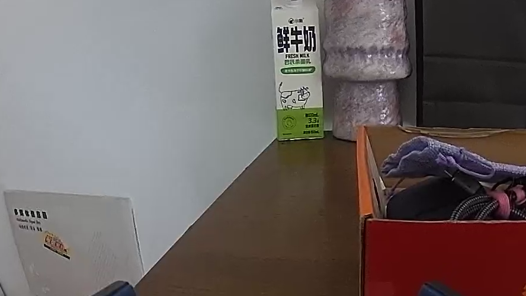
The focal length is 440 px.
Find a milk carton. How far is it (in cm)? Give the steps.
Pixel: (299, 101)
Edges: (275, 65), (321, 63)
Apparent size = √((321 - 275)² + (65 - 63)²) = 46 px
Real size ≈ 6.8 cm
Depth = focal length × real size / apparent size = 440 × 6.8 / 46 = 65.0 cm
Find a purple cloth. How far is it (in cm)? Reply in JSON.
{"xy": [421, 157], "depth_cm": 26.2}
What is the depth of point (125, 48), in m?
0.80
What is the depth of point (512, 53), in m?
0.55
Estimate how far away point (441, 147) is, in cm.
24.6
